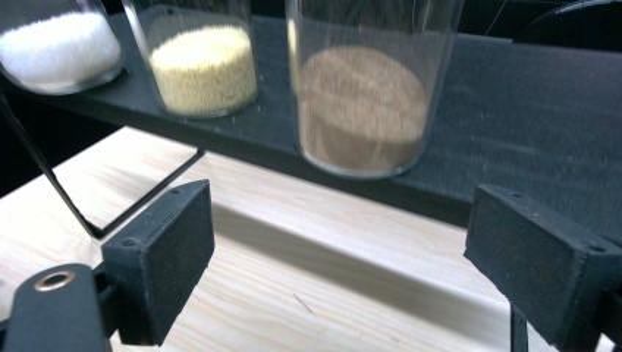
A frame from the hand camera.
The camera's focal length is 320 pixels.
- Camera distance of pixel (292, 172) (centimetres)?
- The depth is 15.0 cm.
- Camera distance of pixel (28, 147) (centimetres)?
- The depth is 29.6 cm.
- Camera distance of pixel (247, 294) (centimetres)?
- The depth is 32.7 cm.
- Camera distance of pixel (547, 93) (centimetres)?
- The depth is 18.0 cm.
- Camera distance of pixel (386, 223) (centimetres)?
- The depth is 39.4 cm.
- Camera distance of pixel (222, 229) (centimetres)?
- The depth is 39.4 cm.
